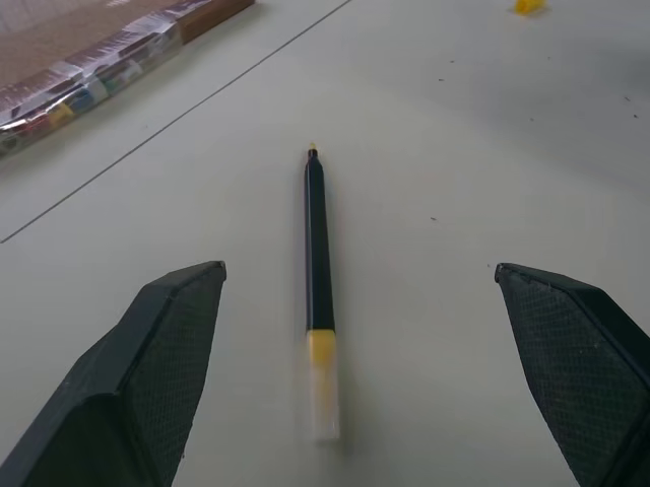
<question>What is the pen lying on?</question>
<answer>A pale, flat surface</answer>
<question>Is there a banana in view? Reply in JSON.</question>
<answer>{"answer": "no"}</answer>
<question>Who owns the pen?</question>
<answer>The photo can't show who owns the pen.</answer>
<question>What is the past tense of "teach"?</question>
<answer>Taught</answer>
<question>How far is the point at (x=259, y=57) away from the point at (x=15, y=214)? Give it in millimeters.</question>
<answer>171</answer>
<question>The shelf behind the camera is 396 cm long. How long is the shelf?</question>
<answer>The shelf is 396 cm long.</answer>
